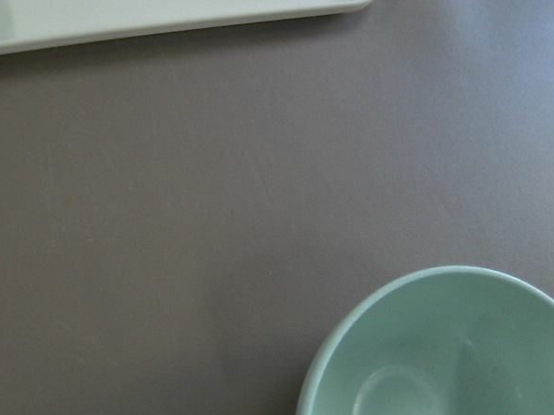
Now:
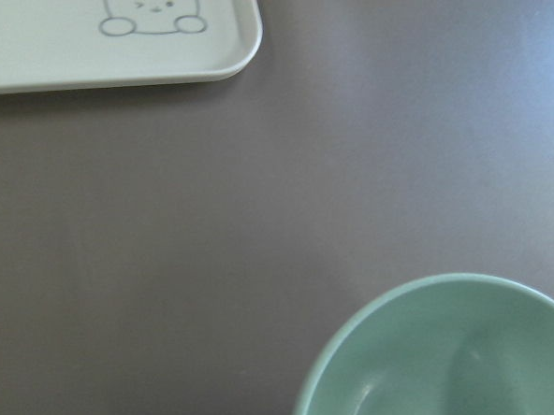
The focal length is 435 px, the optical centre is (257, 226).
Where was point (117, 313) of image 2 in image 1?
[292, 226]
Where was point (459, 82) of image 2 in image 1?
out of view
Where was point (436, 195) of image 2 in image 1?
out of view
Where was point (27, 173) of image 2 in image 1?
[196, 102]
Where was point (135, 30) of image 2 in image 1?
out of view
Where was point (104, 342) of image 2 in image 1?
[285, 252]
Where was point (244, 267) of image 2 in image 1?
[399, 182]
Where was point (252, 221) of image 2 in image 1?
[400, 140]
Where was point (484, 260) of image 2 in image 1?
out of view
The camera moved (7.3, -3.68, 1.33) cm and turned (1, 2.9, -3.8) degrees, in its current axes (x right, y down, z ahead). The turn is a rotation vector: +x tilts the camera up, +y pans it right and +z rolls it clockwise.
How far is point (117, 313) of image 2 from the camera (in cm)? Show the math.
In image 1: (292, 226)
Lens distortion: small
With the camera's turn undone = (292, 226) rotated by (-1, -2.9, 3.8) degrees = (270, 235)
Parallax in x = 270 - 117 = 153 px
Pixels from centre = 270 - 257 = 13 px
Depth = (focal length × move right - pixels from centre × move ahead) / parallax = (435 × 7.3 - 13 × 1.33) / 153 = (3175.5 - 17.29) / 153 = 3158.21 / 153 = 20.6 cm
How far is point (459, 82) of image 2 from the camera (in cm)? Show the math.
In image 1: out of view, so can't triangulate
Depth ≈ 29.7 cm
